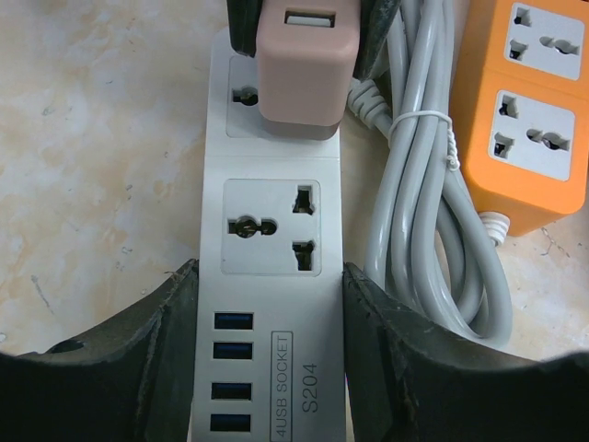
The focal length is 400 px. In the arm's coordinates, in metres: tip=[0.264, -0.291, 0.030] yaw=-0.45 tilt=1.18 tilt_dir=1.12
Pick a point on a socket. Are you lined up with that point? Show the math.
Socket: pixel (545, 36)
Going straight down, the gripper lands at: (271, 272)
Gap right in the picture ≈ 0.120 m
Gap up in the picture ≈ 0.106 m
Picture right, in the arm's axes = (cos(yaw), sin(yaw)) = (cos(-0.45), sin(-0.45)) = (0.900, -0.435)
Picture up, in the arm's axes = (-sin(yaw), cos(yaw)) = (0.435, 0.900)
Move = gap right × picture right + gap up × picture up = 0.120 × (0.900, -0.435) + 0.106 × (0.435, 0.900) = (0.154, 0.043) m
New position = tip + move = (0.264, -0.291) + (0.154, 0.043) = (0.418, -0.248) m
Distance to move = √(0.154² + 0.043²) = 0.160 m
Lined up (within 0.02 m)? 0.160 ≥ 0.02, so no
